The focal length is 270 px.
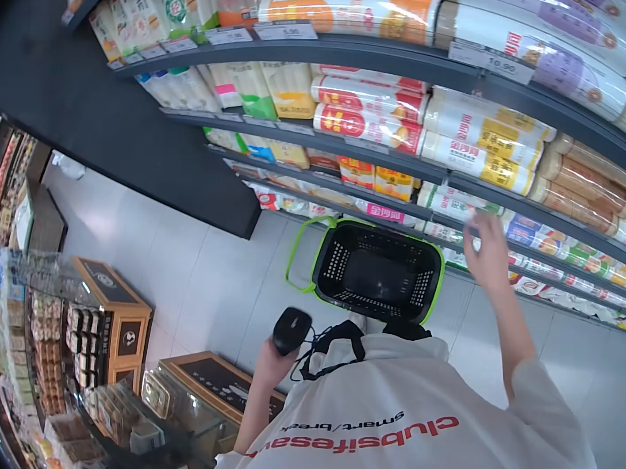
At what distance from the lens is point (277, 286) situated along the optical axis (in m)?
1.784

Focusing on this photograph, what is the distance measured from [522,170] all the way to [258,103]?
2.047 ft

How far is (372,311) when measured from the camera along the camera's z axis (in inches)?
43.38

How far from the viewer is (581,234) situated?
395 millimetres

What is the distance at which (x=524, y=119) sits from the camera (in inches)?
12.86

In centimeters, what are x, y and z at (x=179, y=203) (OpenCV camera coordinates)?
(-66.9, -15.2, 122.2)

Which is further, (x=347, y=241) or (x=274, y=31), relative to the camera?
(x=347, y=241)

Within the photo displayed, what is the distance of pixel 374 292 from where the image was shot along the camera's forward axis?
1.470 metres

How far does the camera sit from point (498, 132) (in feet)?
1.225

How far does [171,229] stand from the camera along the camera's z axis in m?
2.163

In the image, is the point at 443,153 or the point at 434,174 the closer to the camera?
the point at 443,153

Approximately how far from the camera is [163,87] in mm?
698

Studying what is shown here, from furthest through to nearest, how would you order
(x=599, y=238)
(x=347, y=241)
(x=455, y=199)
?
(x=347, y=241), (x=455, y=199), (x=599, y=238)

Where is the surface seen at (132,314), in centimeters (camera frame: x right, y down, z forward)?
(-144.0, 61.1, 170.7)

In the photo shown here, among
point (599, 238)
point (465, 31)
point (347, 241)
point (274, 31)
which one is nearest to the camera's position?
point (465, 31)

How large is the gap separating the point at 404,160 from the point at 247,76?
0.411 metres

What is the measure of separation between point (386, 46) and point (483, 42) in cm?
12.2

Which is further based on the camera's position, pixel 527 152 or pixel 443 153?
pixel 443 153

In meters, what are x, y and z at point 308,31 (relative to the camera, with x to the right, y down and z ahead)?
(-0.018, -0.272, 0.289)

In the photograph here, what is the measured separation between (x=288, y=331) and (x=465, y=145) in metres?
0.503

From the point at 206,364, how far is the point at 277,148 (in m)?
1.310

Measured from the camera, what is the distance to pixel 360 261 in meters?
1.463

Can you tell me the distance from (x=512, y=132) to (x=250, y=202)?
144.6cm
